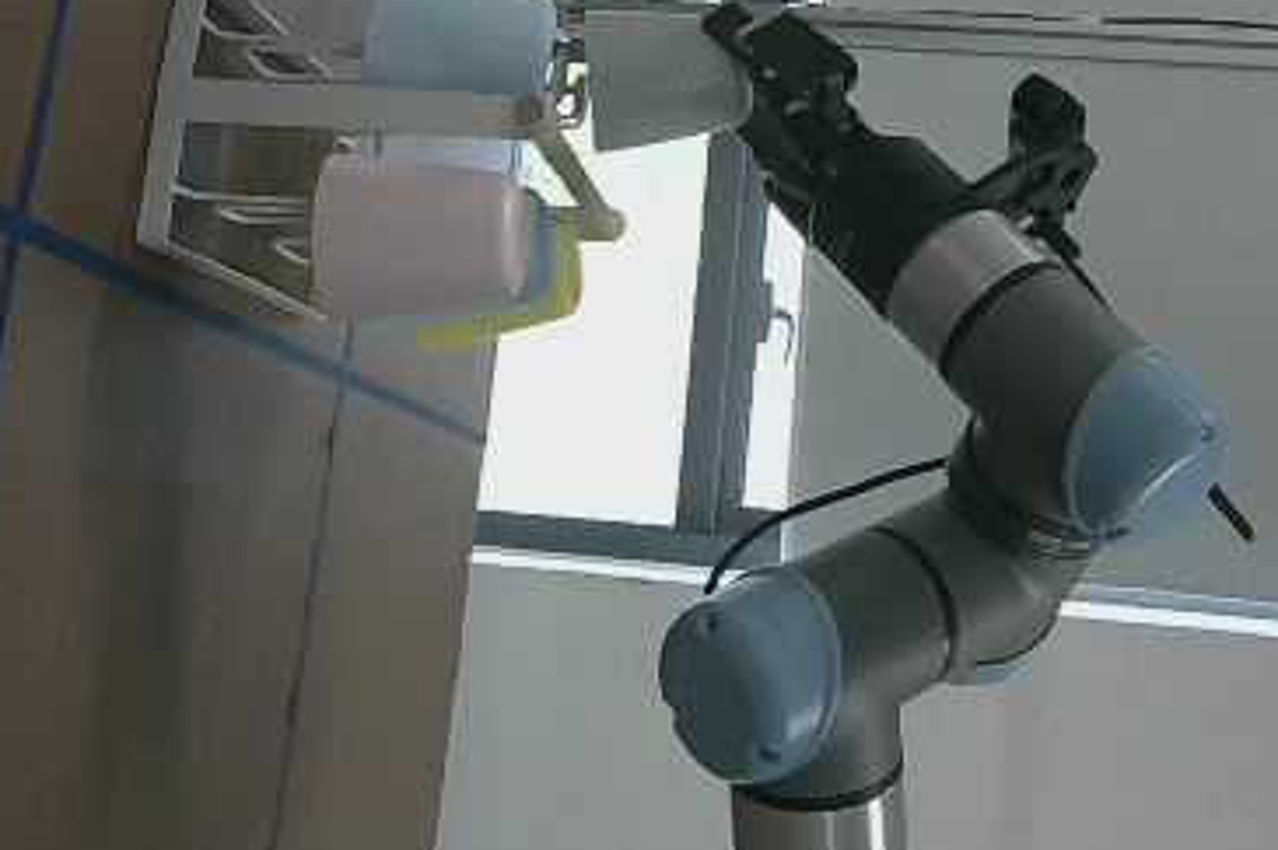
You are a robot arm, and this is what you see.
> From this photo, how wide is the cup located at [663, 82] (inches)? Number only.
2.8
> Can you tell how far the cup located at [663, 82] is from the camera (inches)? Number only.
31.0
